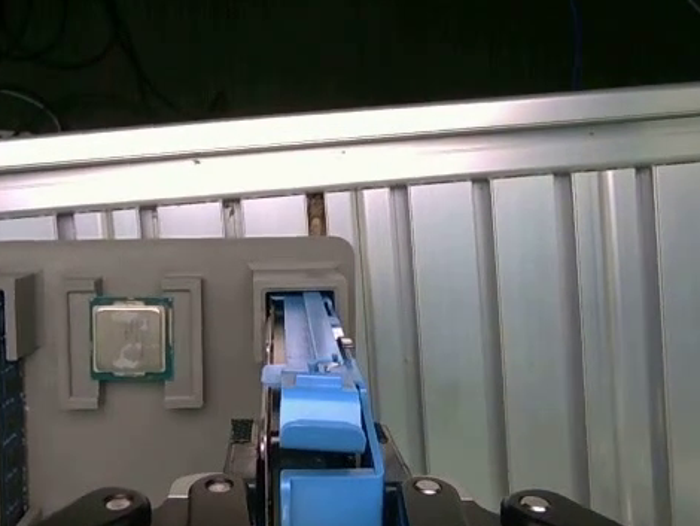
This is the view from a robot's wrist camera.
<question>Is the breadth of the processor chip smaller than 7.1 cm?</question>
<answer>Yep</answer>
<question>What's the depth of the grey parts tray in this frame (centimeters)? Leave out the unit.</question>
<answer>27.6</answer>
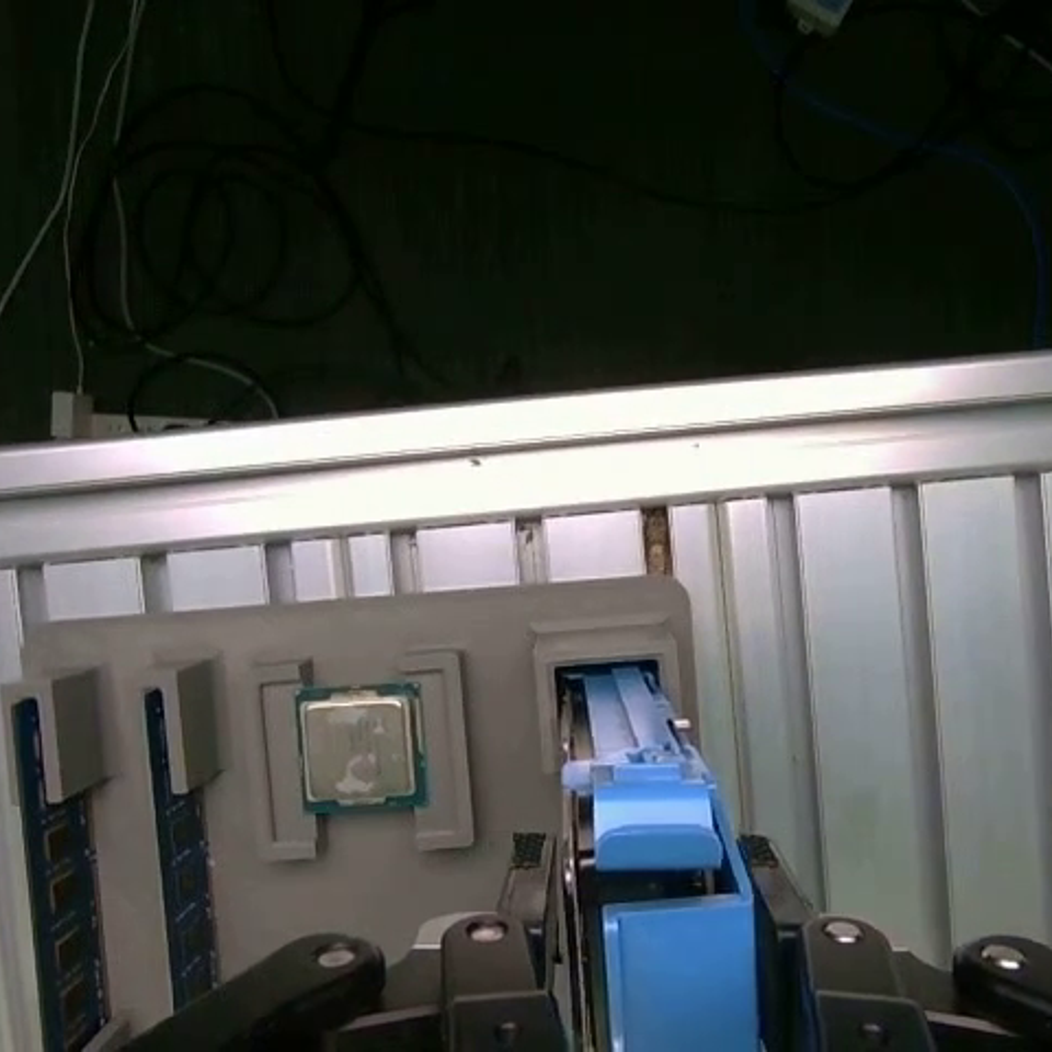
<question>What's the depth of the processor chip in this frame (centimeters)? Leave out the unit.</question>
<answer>25.5</answer>
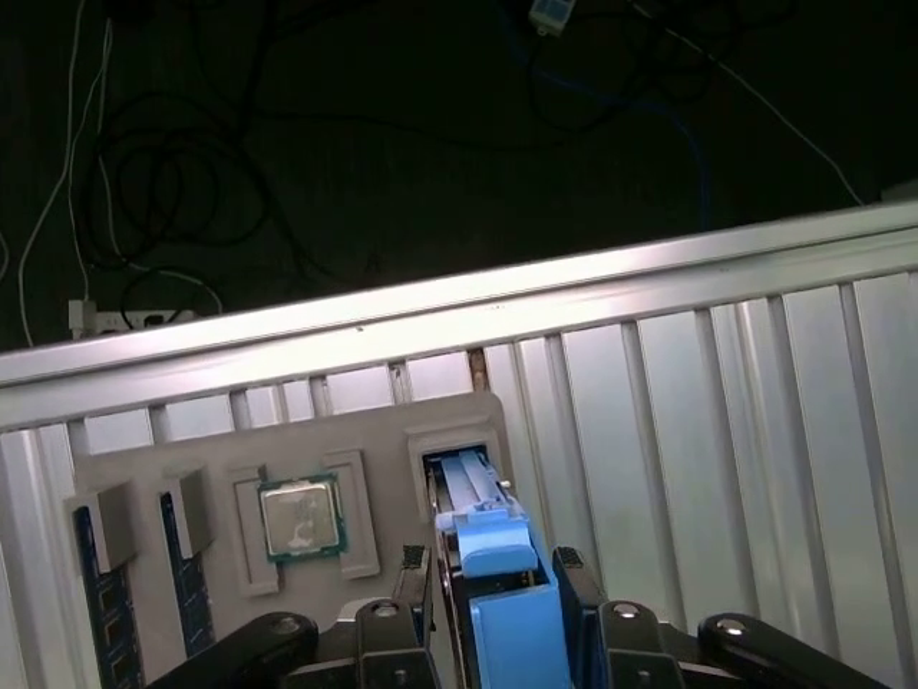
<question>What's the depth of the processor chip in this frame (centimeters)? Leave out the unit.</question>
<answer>26.1</answer>
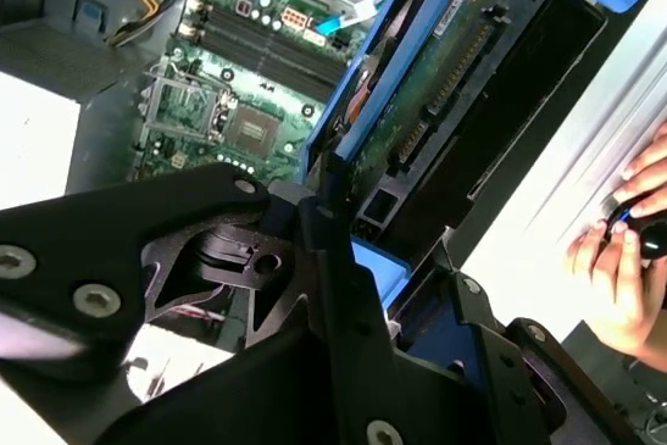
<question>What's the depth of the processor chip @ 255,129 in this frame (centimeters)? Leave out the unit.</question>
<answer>43.4</answer>
